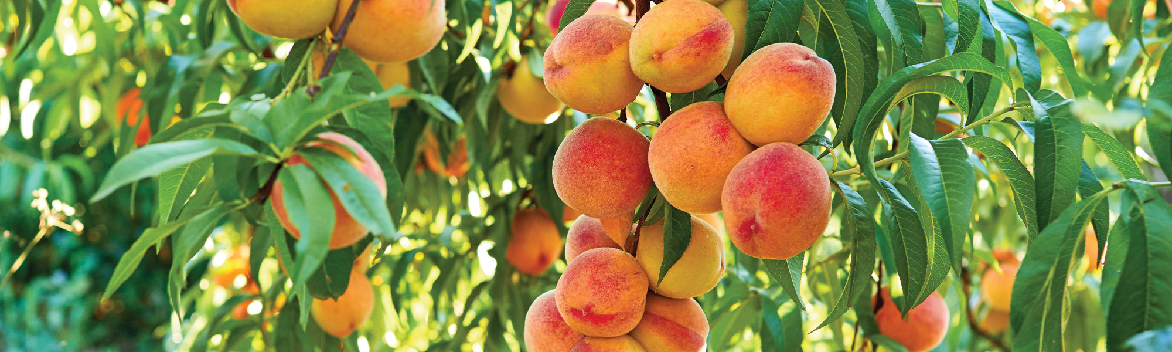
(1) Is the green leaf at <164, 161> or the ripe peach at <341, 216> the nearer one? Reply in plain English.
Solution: The closer one is the green leaf.
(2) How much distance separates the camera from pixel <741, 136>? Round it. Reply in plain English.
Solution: Somewhere near 62 cm.
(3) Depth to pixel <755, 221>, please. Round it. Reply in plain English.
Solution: Maybe 57 cm.
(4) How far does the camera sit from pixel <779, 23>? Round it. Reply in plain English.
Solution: It's 63 cm away.
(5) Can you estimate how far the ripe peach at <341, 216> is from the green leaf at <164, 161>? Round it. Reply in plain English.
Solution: Approximately 16 cm.
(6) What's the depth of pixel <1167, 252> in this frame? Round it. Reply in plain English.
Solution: Approximately 53 cm.
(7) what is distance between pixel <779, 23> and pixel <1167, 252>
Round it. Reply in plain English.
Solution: roughly 26 cm
